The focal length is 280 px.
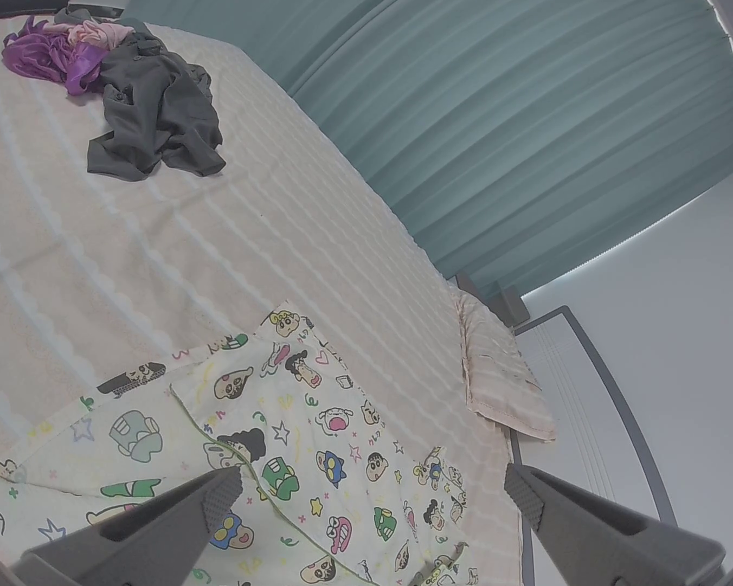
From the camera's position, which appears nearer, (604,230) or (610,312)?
(610,312)

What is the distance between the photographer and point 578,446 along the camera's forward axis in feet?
2.32

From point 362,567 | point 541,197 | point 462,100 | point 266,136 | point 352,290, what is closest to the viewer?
point 362,567

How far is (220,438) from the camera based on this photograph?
239mm

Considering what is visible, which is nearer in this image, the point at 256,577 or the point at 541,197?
the point at 256,577

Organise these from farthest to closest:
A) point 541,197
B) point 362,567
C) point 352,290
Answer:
point 541,197 > point 352,290 > point 362,567

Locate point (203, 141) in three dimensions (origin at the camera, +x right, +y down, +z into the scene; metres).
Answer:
(-0.265, -0.255, 0.401)

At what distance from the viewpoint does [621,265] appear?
1194 millimetres

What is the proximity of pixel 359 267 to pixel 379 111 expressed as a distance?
106.1 centimetres

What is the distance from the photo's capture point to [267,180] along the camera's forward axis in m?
0.58

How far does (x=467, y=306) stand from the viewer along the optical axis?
1.20 m

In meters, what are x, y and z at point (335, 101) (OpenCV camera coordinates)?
(-0.158, -0.995, 1.323)

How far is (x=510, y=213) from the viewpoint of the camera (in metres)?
1.43

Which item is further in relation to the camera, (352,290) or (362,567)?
(352,290)

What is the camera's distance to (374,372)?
1.662ft

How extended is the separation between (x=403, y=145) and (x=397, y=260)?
776 millimetres

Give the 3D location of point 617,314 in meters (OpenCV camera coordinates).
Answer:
(1.135, 0.061, 1.003)

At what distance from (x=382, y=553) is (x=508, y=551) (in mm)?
533

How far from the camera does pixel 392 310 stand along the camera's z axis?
2.305ft

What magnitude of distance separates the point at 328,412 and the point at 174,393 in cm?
20.5

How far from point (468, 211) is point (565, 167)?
1.897 feet

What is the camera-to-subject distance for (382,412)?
458 millimetres

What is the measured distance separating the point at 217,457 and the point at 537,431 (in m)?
0.99
